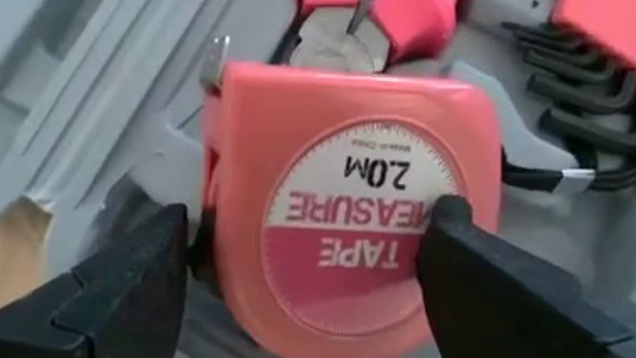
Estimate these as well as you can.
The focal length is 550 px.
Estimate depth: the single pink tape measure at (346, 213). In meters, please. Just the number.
0.100
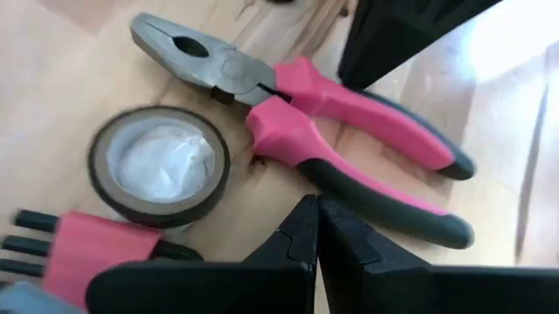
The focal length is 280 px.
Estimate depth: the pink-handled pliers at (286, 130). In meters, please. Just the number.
0.104
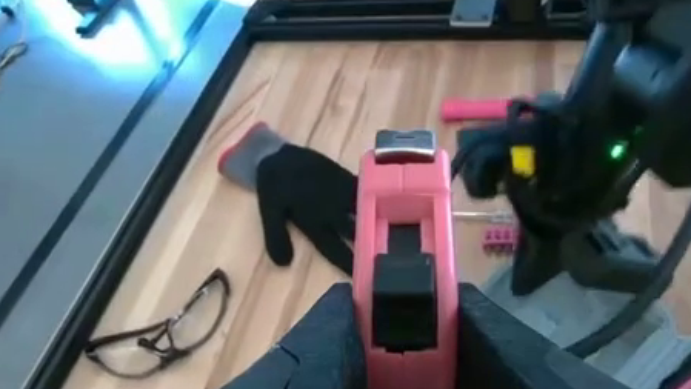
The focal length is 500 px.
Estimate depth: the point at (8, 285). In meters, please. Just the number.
1.724
